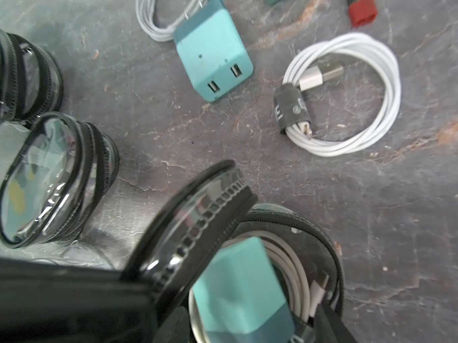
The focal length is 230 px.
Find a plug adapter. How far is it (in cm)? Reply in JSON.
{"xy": [213, 59], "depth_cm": 14.3}
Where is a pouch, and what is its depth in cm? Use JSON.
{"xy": [185, 224], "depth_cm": 6.5}
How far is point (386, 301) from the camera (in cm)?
11.9
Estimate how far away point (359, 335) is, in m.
0.121
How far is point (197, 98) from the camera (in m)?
0.175
